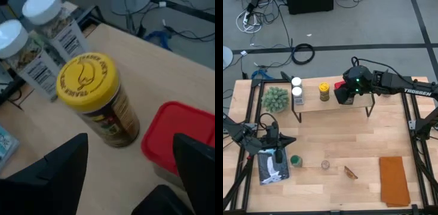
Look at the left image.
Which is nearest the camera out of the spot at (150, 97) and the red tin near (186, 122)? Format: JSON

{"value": "red tin near (186, 122)"}

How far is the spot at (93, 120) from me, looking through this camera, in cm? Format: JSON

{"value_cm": 15.7}

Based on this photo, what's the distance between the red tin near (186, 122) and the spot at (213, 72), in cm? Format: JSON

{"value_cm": 13.2}

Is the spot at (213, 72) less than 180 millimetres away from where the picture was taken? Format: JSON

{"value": false}

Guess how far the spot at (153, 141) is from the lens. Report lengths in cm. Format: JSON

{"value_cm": 13.4}

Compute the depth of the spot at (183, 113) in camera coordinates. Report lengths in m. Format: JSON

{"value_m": 0.136}

